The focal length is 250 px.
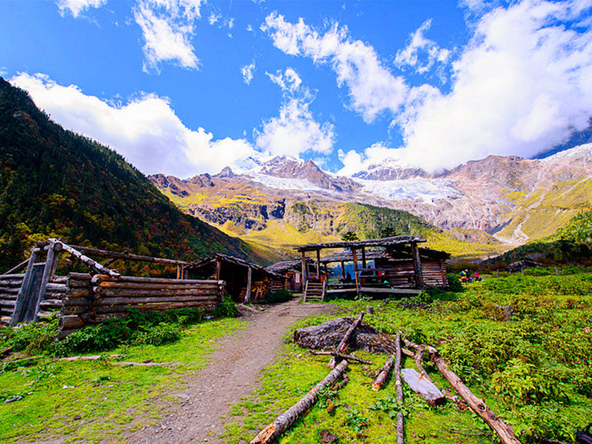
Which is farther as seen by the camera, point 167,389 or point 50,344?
point 50,344

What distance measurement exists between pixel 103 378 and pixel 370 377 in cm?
664

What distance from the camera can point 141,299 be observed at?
459 inches

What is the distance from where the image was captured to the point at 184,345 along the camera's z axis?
956cm

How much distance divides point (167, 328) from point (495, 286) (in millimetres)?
27334

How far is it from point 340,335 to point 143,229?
201ft

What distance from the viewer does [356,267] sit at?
2192 cm

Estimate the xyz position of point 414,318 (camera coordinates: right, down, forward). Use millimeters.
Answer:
(5805, 4811, 12693)

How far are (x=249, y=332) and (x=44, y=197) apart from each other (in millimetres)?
50490

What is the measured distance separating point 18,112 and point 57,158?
1374cm

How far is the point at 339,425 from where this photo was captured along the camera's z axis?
430 cm

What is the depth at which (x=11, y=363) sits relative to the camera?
6682 mm

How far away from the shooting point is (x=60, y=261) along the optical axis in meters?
29.7

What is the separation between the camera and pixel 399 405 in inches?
190

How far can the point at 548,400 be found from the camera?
15.9ft

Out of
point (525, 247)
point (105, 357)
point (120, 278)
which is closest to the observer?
point (105, 357)

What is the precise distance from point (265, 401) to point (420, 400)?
10.2 feet

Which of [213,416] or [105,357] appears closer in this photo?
[213,416]

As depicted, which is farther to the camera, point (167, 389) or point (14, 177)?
point (14, 177)

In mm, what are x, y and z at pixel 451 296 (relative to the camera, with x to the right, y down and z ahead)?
(11672, 5616, 19428)

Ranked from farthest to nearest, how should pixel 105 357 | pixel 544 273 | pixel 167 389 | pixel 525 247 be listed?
pixel 525 247, pixel 544 273, pixel 105 357, pixel 167 389

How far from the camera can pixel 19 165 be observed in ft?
135

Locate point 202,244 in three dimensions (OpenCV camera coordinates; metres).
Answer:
(-28.38, 6.77, 74.51)
